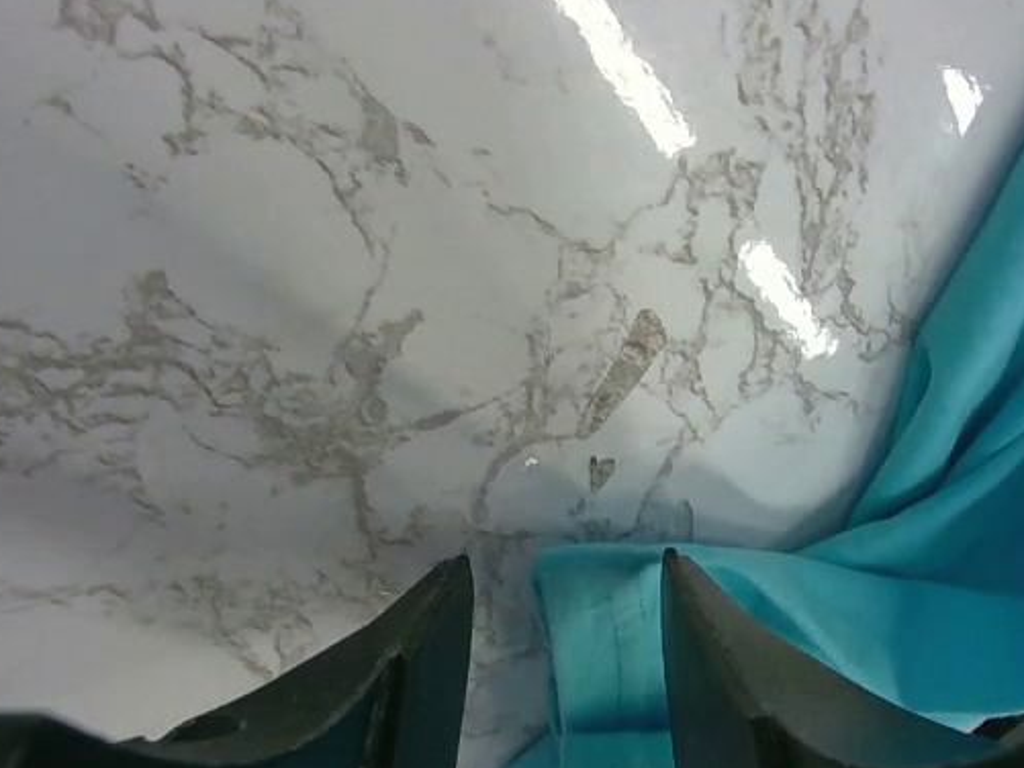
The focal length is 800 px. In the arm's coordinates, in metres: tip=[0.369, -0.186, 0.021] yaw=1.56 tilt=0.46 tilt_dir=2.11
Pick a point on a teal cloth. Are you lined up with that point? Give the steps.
Teal cloth: at (1022, 542)
Going straight down, the gripper lands at: (557, 563)
Error right in the image ≈ 0.115 m
Error up in the image ≈ -0.025 m, ignoring height (the point only appears above the landing spot because of the viewpoint)
Image right, in the arm's axes = (cos(yaw), sin(yaw)) = (cos(1.56), sin(1.56)) = (0.011, 1.000)
Image up, in the arm's axes = (-sin(yaw), cos(yaw)) = (-1.000, 0.011)
Move = error right × image right + error up × image up = 0.115 × (0.011, 1.000) + (-0.025) × (-1.000, 0.011) = (0.026, 0.115) m
Target = tip + move = (0.369, -0.186) + (0.026, 0.115) = (0.395, -0.071) m
Distance to move = √(0.026² + 0.115²) = 0.118 m
Lined up (within 0.02 m)? 0.118 ≥ 0.02, so no
